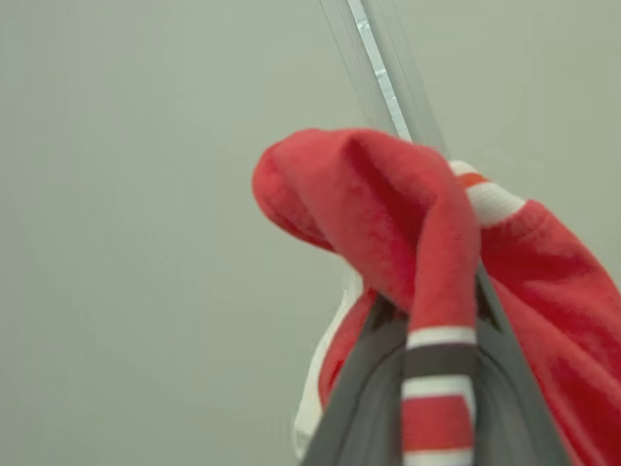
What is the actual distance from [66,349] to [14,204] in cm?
17.0

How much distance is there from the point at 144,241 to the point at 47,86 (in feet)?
0.662

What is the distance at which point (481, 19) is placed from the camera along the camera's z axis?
0.574m

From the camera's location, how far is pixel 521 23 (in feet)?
1.875

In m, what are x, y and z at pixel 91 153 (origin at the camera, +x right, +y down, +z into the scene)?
(-0.239, -0.090, 0.596)

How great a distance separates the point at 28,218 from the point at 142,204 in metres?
0.120

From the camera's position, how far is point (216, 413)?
583 millimetres

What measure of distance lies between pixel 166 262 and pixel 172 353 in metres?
0.104

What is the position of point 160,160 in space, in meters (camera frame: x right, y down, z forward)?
(-0.166, -0.084, 0.593)

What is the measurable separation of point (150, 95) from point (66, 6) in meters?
0.135

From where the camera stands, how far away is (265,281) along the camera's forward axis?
583mm

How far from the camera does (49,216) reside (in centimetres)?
59.5

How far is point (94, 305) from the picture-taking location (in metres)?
0.590

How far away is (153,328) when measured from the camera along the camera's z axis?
587 millimetres

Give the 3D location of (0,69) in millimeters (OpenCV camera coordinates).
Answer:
(-337, -182, 601)

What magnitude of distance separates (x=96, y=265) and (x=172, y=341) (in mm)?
118

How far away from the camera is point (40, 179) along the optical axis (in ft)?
1.956

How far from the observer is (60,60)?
0.599 m
